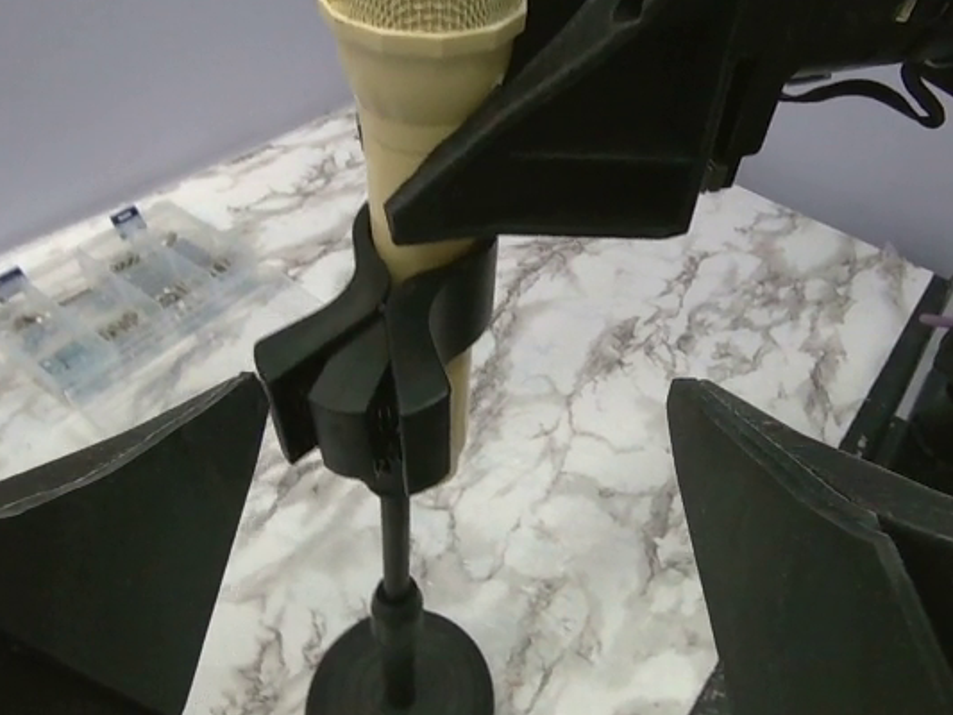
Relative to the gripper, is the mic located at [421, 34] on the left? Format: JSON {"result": true}
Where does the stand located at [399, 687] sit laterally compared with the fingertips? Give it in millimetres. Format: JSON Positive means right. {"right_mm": -49}
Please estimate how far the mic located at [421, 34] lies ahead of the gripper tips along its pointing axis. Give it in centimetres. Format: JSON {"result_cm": 6.3}
